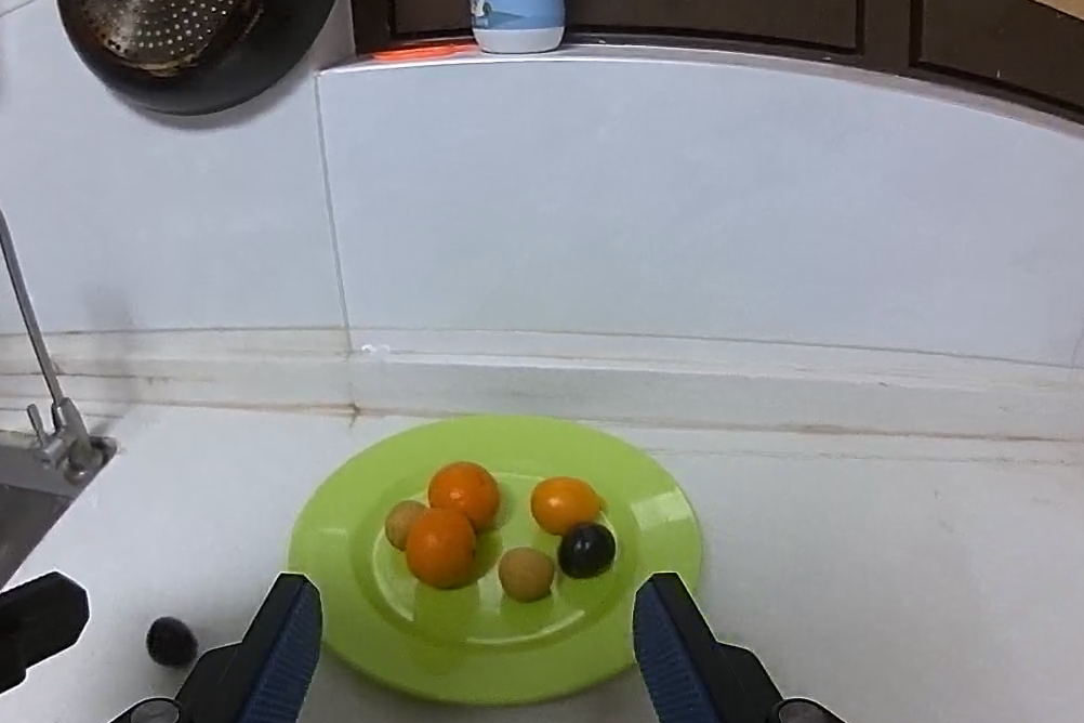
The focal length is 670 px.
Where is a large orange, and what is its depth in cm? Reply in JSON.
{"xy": [440, 539], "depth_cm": 32.0}
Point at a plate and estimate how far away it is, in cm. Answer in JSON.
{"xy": [470, 642], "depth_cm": 30.6}
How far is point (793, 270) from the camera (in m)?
0.40
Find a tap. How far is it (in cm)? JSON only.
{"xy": [67, 446], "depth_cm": 44.7}
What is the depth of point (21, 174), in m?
0.45
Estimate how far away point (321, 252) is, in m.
0.45
